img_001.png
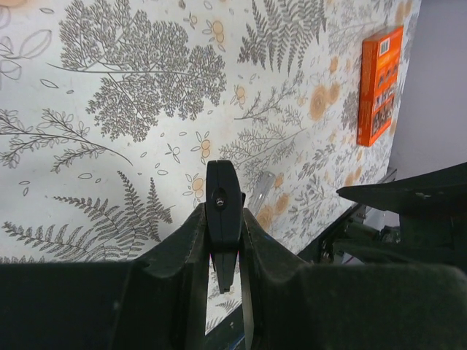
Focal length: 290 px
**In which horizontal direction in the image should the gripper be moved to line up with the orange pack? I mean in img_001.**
Right.

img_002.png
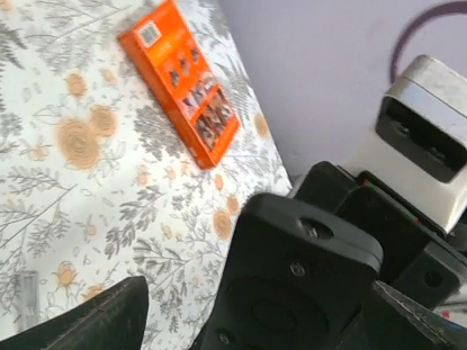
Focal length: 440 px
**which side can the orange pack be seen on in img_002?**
Left.

